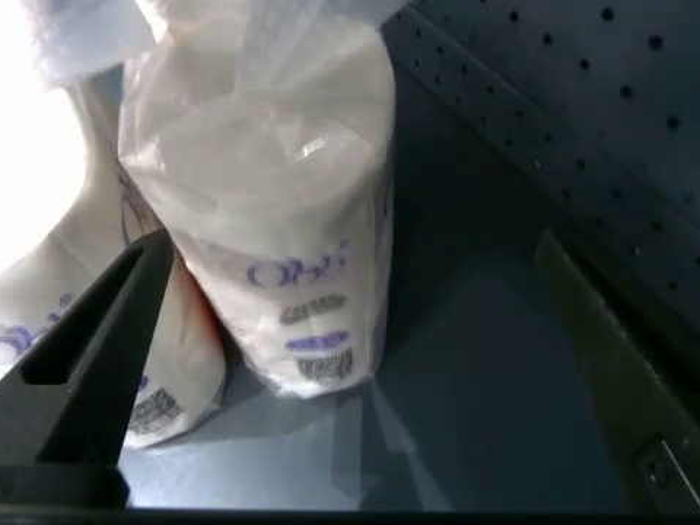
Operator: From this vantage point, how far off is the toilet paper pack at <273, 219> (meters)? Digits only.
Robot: 0.119
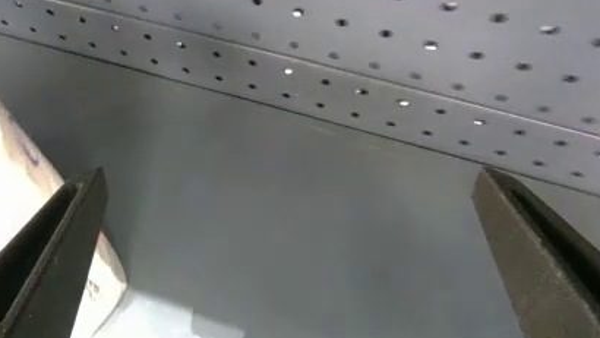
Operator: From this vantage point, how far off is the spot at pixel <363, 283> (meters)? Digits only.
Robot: 0.289
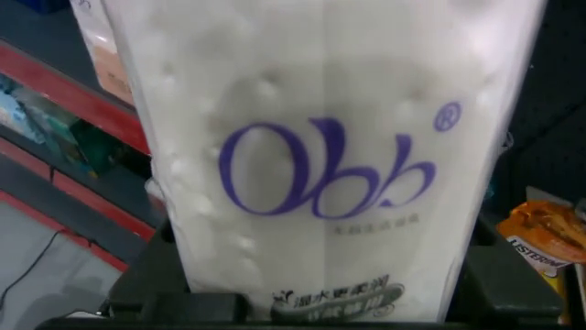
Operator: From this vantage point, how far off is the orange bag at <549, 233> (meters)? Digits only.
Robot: 0.265
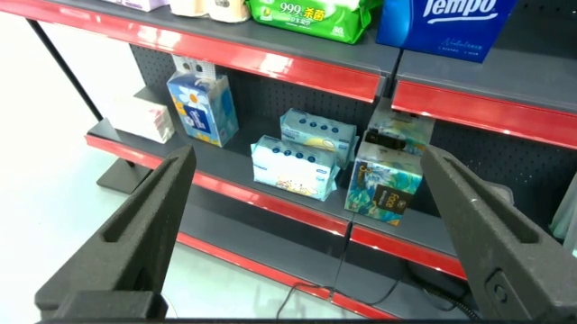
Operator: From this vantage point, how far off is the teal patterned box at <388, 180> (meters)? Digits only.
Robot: 0.591
